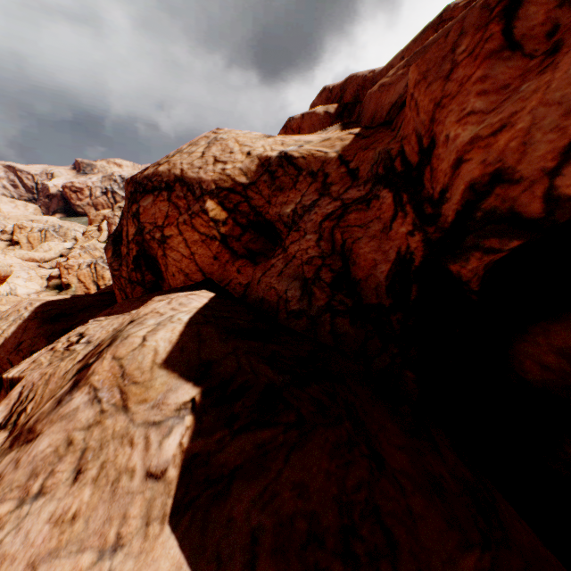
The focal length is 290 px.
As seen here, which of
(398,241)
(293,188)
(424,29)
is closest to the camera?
(398,241)

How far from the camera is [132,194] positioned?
12.8 meters

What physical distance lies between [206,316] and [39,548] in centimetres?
484

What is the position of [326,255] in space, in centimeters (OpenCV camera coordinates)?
(125, -92, 877)

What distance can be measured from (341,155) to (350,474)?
8.77 metres

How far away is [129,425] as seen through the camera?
5223 millimetres

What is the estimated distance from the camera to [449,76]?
5.59 meters

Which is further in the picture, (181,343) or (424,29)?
(424,29)

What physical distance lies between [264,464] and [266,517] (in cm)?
65

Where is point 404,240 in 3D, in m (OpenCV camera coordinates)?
(2.93, -1.11, 7.04)

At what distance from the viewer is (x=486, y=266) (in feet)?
19.2

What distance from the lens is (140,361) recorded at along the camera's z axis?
641 centimetres

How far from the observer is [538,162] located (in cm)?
467

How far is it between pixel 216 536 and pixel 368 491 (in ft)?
6.92

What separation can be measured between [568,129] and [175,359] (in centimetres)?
799

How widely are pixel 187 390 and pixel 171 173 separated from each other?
9.27 metres

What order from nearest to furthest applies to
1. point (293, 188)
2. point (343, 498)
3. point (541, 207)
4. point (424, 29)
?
point (343, 498) → point (541, 207) → point (293, 188) → point (424, 29)

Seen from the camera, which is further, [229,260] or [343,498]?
[229,260]

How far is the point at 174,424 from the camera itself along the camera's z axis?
5.02 meters

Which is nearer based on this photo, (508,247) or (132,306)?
(508,247)

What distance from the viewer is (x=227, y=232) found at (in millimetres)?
10633

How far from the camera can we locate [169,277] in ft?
39.2

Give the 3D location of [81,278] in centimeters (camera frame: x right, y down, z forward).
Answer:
(-3064, -101, 4291)
